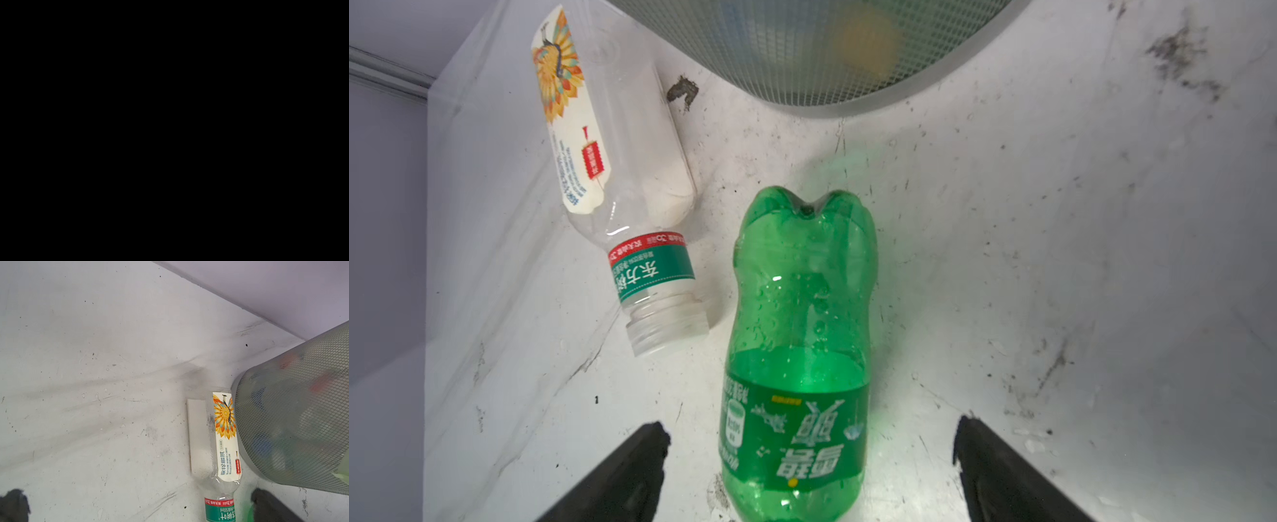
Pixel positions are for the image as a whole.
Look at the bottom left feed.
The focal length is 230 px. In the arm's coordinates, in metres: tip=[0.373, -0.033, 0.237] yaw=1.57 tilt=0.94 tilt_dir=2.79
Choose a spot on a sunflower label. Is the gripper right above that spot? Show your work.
Sunflower label: pixel (223, 455)
Going straight down, the gripper lands at: (67, 483)
Gap right in the picture ≈ 0.194 m
Gap up in the picture ≈ 0.032 m
Picture right, in the arm's axes = (cos(yaw), sin(yaw)) = (cos(1.57), sin(1.57)) = (0.001, 1.000)
Picture up, in the arm's axes = (-sin(yaw), cos(yaw)) = (-1.000, 0.001)
Move = gap right × picture right + gap up × picture up = 0.194 × (0.001, 1.000) + 0.032 × (-1.000, 0.001) = (-0.032, 0.194) m
Goal = tip + move = (0.373, -0.033) + (-0.032, 0.194) = (0.341, 0.161) m
Length of the move = √((-0.032)² + 0.194²) = 0.197 m
Lined up (within 0.02 m)? 0.197 ≥ 0.02, so no
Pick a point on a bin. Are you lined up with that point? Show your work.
Bin: pixel (348, 402)
Going straight down, the gripper lands at: (67, 483)
Gap right in the picture ≈ 0.267 m
Gap up in the picture ≈ 0.079 m
Picture right, in the arm's axes = (cos(yaw), sin(yaw)) = (cos(1.57), sin(1.57)) = (0.001, 1.000)
Picture up, in the arm's axes = (-sin(yaw), cos(yaw)) = (-1.000, 0.001)
Move = gap right × picture right + gap up × picture up = 0.267 × (0.001, 1.000) + 0.079 × (-1.000, 0.001) = (-0.079, 0.267) m
Goal = tip + move = (0.373, -0.033) + (-0.079, 0.267) = (0.294, 0.234) m
Length of the move = √((-0.079)² + 0.267²) = 0.278 m
Lined up (within 0.02 m)? 0.278 ≥ 0.02, so no
